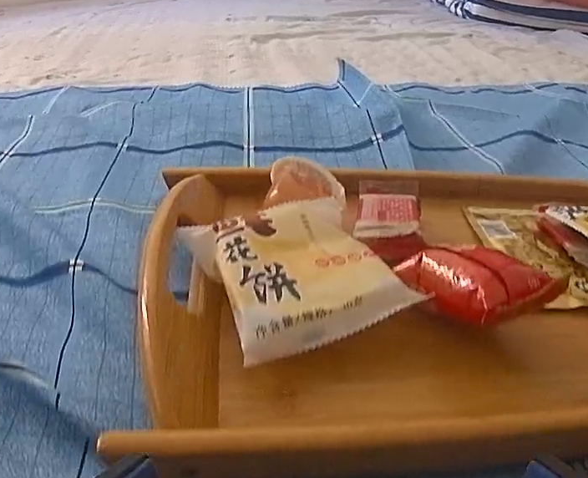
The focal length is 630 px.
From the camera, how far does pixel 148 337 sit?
0.25 meters

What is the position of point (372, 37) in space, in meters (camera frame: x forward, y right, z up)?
(1.018, 0.127, 0.345)

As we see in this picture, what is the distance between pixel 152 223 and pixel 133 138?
0.23 metres

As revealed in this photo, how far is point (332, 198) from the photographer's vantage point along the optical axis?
0.37 meters

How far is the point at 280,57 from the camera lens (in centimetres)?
86.2

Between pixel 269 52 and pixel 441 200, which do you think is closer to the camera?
pixel 441 200

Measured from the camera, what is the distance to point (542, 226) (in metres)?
0.40

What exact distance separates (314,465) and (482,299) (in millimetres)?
109

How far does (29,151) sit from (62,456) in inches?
13.97

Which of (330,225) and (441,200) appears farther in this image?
(441,200)

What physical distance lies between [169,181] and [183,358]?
0.19m

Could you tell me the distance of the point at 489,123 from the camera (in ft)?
1.99

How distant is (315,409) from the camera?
0.26m

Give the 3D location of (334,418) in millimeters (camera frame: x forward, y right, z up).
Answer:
(251, 16, -74)

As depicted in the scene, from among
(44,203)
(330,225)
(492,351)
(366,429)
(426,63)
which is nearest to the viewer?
(366,429)

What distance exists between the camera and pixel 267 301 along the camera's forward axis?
277mm

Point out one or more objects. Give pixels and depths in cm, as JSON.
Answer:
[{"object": "white cake packet", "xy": [299, 277], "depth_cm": 29.4}, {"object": "wooden tray", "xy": [433, 402], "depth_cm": 26.1}, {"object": "red packet", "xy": [475, 280], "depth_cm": 27.8}]

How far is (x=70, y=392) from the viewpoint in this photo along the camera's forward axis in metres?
0.26
